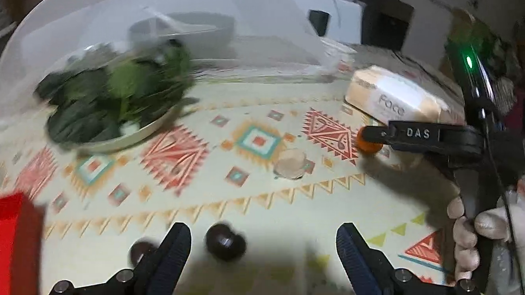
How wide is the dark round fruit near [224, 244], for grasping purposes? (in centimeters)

Around 2.9 cm.

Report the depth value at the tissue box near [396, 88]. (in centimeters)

Around 28.9 cm.

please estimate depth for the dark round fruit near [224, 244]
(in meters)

Around 0.154 m.

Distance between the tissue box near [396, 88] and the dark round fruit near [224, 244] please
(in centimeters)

Around 29.6 cm.

